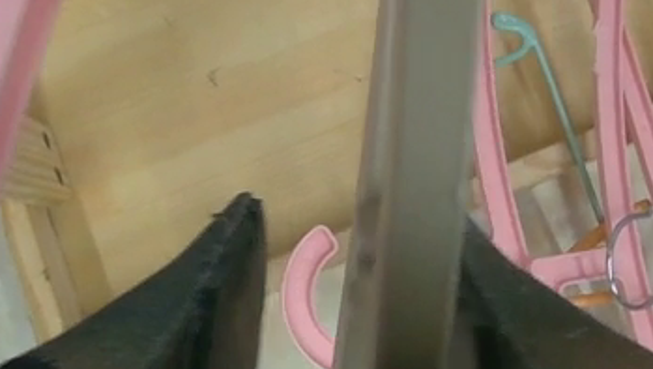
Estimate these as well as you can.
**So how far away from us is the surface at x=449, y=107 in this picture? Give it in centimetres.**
6.9

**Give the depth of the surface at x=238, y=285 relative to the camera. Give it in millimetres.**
113

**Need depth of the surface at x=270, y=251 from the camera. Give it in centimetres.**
48.6

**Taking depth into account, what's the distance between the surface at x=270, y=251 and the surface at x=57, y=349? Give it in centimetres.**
40.3

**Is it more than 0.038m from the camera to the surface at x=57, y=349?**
Yes.

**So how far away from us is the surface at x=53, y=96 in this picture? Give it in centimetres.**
50.0

